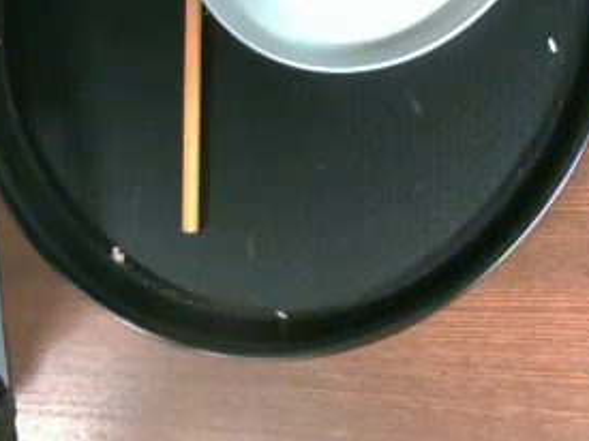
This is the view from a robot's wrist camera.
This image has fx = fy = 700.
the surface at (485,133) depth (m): 0.305
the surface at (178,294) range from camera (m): 0.381
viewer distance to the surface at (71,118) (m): 0.400
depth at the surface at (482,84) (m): 0.302
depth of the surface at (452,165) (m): 0.313
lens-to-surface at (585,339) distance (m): 0.301
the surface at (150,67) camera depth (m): 0.374
